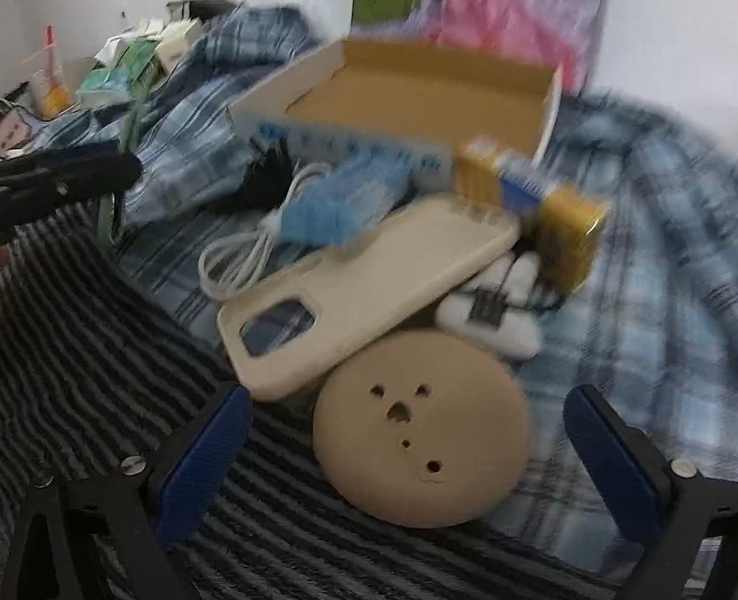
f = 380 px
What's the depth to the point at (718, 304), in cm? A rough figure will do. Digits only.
15
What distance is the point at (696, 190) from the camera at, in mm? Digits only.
187
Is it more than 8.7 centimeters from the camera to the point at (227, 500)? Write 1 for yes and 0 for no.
1
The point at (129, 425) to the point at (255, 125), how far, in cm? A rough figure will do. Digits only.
23
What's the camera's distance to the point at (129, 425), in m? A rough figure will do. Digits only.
0.14
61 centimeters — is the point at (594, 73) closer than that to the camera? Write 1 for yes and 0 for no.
1
